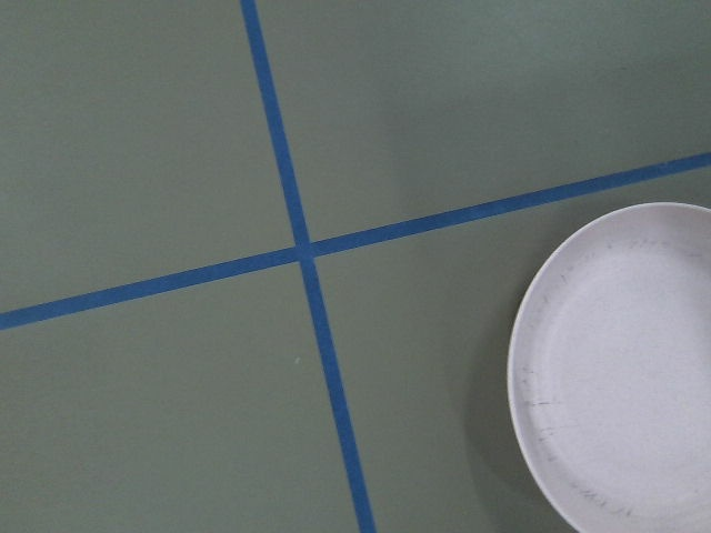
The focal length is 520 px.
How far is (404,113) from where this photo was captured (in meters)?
0.350

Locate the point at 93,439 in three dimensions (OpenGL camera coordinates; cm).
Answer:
(-14.5, -9.4, -28.5)

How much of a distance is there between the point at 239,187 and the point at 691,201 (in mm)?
334

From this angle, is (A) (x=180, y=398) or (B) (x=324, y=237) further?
(B) (x=324, y=237)

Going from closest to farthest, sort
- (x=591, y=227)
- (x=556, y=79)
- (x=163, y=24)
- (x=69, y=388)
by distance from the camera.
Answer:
(x=69, y=388) → (x=163, y=24) → (x=591, y=227) → (x=556, y=79)

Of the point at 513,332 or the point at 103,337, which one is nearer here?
the point at 103,337

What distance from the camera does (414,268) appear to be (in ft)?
1.111

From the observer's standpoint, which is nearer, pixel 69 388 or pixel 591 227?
pixel 69 388

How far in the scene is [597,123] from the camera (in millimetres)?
382

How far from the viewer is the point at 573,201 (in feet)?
1.213

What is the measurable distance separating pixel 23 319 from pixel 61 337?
2.2 centimetres

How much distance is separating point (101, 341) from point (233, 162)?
0.130 m

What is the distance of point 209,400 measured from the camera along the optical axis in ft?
0.987

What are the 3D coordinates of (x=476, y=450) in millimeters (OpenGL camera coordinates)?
(77, -116, -333)

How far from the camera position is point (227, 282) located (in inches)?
12.22

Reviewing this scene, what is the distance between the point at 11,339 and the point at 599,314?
1.187 feet

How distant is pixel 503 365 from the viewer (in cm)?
34.3

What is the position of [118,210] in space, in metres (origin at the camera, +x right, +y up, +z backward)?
(-0.139, 0.035, -0.302)

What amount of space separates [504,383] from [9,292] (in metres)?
0.302

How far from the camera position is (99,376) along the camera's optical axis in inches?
11.40

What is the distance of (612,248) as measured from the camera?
355 millimetres

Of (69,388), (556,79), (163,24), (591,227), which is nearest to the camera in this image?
(69,388)

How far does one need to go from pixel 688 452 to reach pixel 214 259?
339 mm
